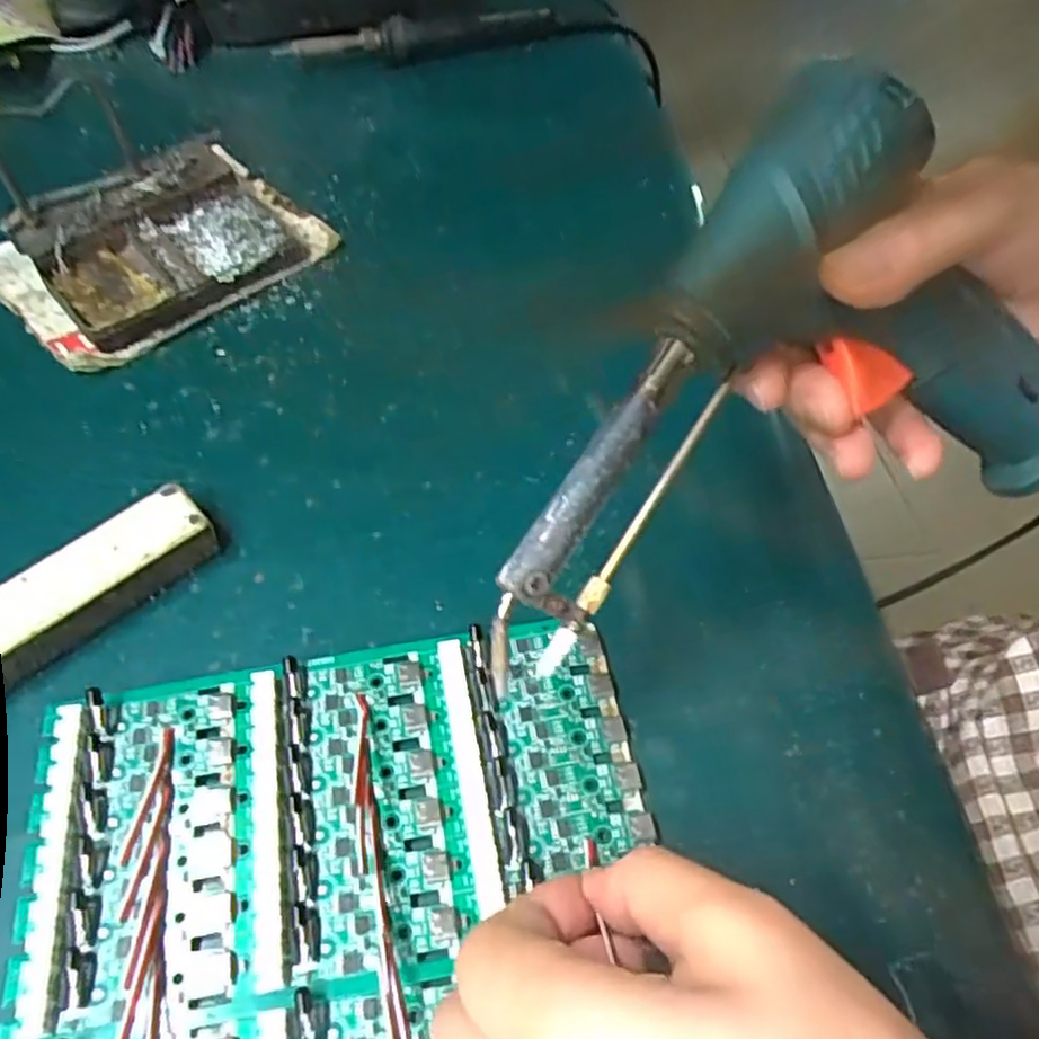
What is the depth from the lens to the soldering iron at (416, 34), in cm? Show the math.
Edges: (285, 43), (556, 31)
True size parallel to the image plane ≈ 17.8 cm
Apparent size = sqrt((556 - 285)^2 + (43 - 31)^2) = 271 px
Focal length ≈ 770 px
Depth = focal length * true size / apparent size = 770 * 17.8 / 271 = 50.6 cm
